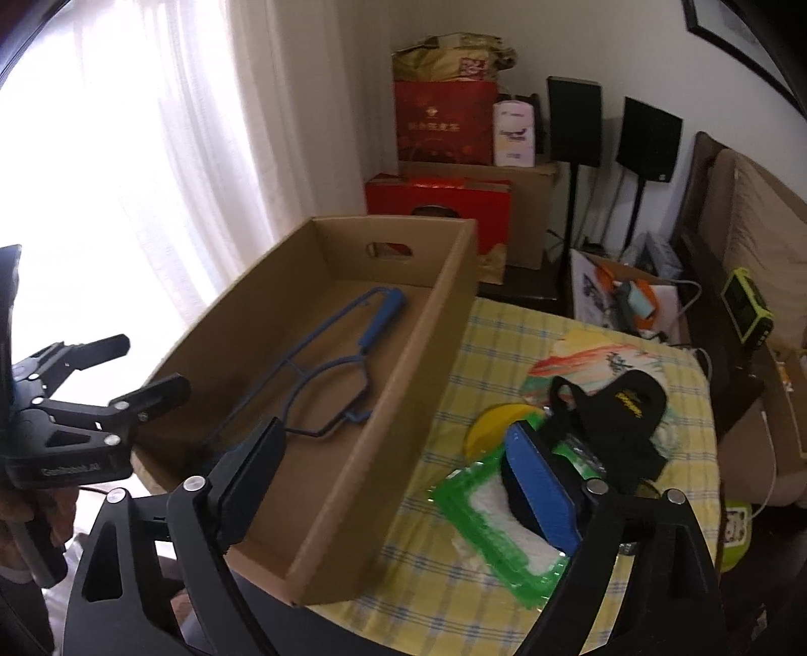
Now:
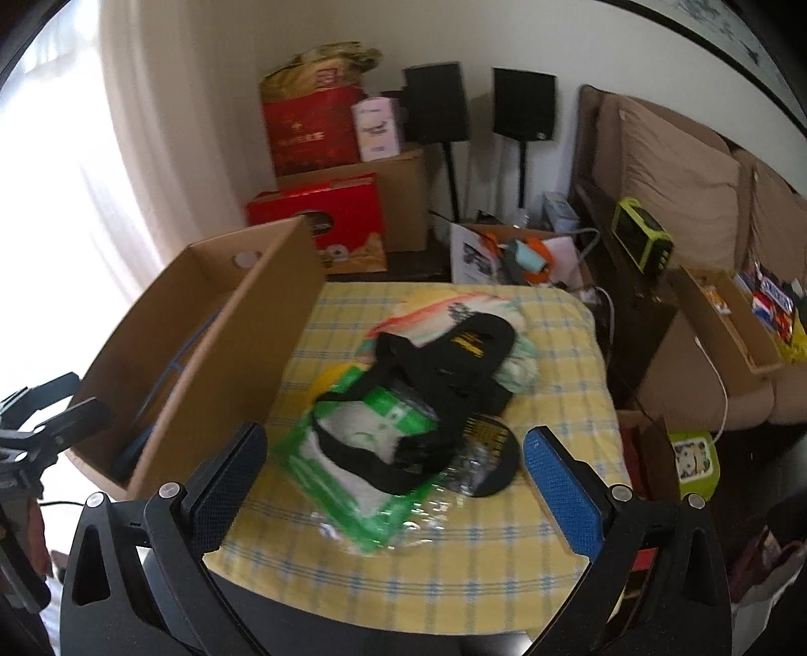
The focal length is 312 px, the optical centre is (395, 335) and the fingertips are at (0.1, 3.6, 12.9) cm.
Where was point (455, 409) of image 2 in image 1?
[625, 470]
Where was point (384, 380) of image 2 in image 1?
[565, 431]
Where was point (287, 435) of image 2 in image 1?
[450, 478]
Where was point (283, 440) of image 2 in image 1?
[445, 484]
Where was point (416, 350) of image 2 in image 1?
[589, 402]
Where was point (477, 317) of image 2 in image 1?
[634, 373]
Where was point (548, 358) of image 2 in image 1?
[682, 425]
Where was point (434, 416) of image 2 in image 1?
[604, 474]
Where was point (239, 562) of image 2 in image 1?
[376, 617]
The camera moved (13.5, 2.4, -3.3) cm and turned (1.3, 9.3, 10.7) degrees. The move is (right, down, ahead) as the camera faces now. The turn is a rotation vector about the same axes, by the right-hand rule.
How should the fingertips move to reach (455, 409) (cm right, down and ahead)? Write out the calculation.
Same point in image 1: (625, 470)
Lens distortion: too large to triangulate
Depth by eye ≈ 25.1 cm
Right of the camera ≈ 5.0 cm
Down from the camera ≈ 6.2 cm
From the fingertips = (right, down, depth) - fingertips = (5.0, 6.2, 25.1) - (0.1, 3.6, 12.9) = (4.9, 2.6, 12.2) cm
Would closing now pinch that exact spot? no
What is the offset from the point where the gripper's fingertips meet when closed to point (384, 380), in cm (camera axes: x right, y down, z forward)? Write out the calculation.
Same point in image 1: (565, 431)
Lens distortion: too large to triangulate
Depth by eye ≈ 29.4 cm
Right of the camera = (x - centre x) * depth / focal length = (384 - 395) * 29.4 / 312 = -1.0 cm
Down from the camera = (y - centre y) * depth / focal length = (380 - 335) * 29.4 / 312 = 4.2 cm
From the fingertips = (right, down, depth) - fingertips = (-1.0, 4.2, 29.4) - (0.1, 3.6, 12.9) = (-1.1, 0.6, 16.5) cm
Would closing now pinch that exact spot? no
